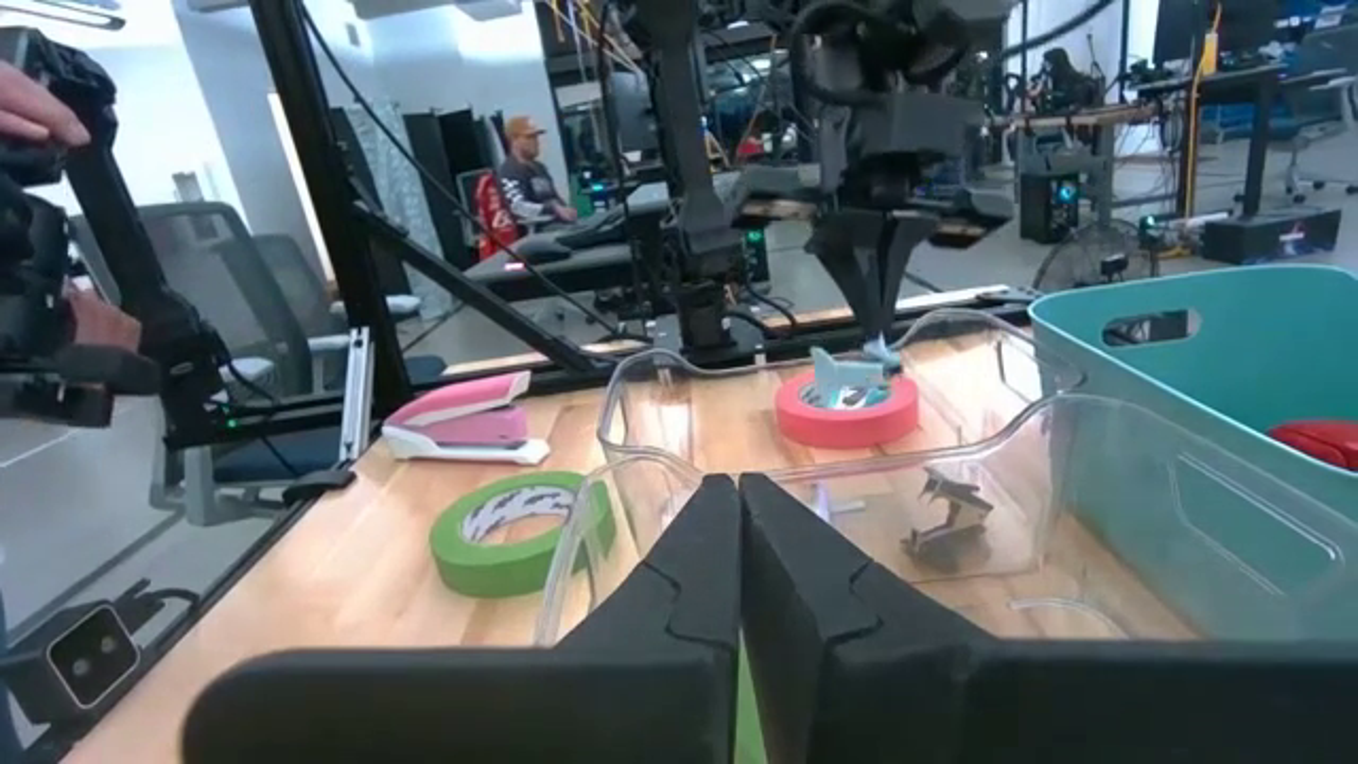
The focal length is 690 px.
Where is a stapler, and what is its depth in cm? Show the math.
Location: (463, 423)
Opposite edges: (455, 384), (469, 461)
Size in pixels = sqrt((469 - 455)**2 + (461 - 384)**2) = 78 px
Physical size ~ 7.1 cm
Depth = focal length * physical size / size in pixels = 690 * 7.1 / 78 = 62.8 cm
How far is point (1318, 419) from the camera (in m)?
0.404
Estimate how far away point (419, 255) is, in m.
0.724
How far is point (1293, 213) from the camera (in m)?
3.478
